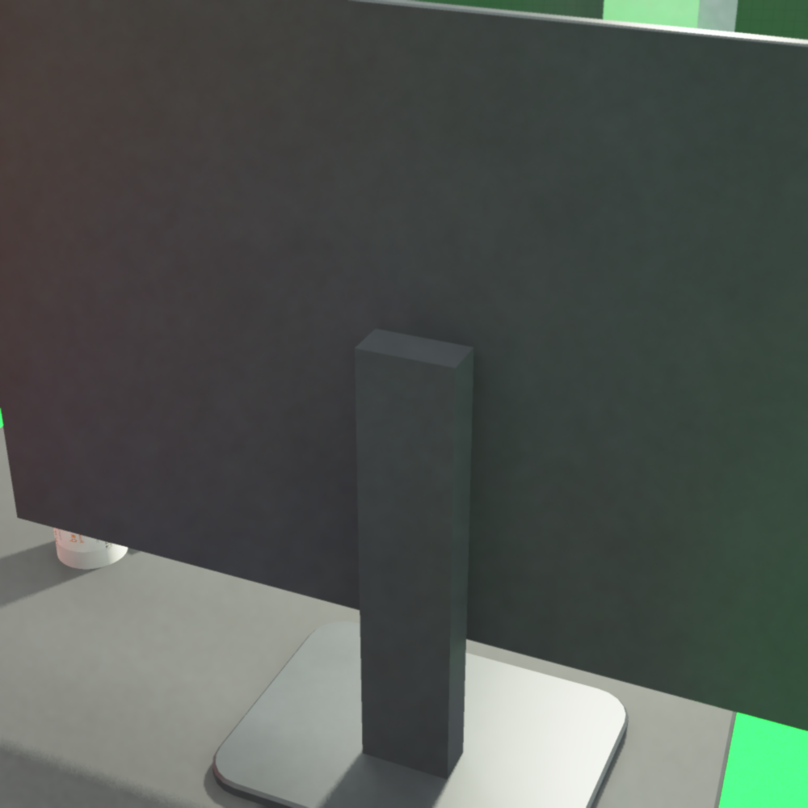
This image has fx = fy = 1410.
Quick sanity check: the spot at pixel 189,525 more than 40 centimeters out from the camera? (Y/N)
Y
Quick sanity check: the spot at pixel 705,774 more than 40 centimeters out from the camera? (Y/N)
Y
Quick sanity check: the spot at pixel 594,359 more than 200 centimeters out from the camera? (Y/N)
N
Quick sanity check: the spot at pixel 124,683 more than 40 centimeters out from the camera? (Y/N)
Y
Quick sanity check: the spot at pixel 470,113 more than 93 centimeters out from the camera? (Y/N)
N
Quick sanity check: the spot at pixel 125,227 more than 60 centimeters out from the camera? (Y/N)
Y
